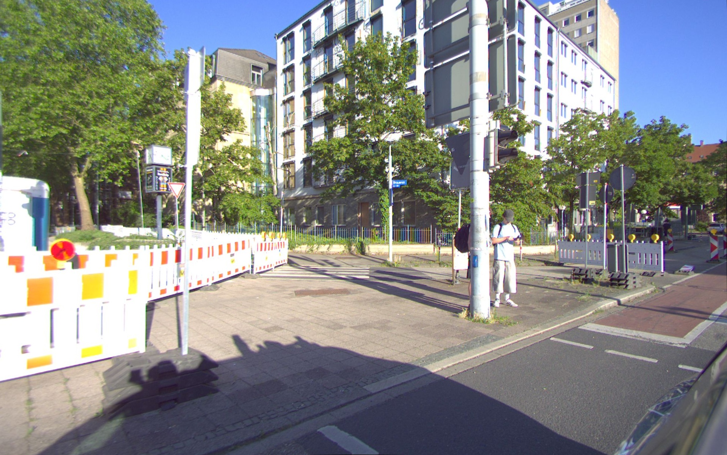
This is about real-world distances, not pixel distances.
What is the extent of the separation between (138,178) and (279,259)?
15272mm

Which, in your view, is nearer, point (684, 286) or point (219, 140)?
point (684, 286)

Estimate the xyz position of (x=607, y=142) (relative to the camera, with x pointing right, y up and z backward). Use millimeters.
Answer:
(14985, 4677, -22609)

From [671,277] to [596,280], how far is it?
4066 millimetres

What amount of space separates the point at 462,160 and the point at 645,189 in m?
28.3

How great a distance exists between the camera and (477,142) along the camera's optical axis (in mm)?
6187

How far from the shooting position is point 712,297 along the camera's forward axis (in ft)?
27.0

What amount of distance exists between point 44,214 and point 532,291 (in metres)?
10.6

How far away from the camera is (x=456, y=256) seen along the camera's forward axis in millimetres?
9629

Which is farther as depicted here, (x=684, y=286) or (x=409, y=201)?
(x=409, y=201)

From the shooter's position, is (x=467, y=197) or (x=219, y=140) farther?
(x=219, y=140)

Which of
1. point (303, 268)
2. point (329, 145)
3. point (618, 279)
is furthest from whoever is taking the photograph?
point (329, 145)

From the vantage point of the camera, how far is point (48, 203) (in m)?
7.90

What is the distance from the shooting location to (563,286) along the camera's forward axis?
30.1ft

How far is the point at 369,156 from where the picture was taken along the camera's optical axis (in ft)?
56.8

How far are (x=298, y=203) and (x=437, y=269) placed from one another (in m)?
20.6

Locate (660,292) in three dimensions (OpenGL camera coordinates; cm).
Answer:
(720, -158, -897)

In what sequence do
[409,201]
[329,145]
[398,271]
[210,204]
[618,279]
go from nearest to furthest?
[618,279], [398,271], [329,145], [409,201], [210,204]

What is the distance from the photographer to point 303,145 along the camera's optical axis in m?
32.1

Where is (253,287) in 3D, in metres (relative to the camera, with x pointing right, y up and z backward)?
(-2.52, -1.49, -8.96)

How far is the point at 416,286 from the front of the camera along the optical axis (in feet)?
31.2

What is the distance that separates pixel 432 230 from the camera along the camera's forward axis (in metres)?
19.0

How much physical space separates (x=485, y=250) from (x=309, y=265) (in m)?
10.5
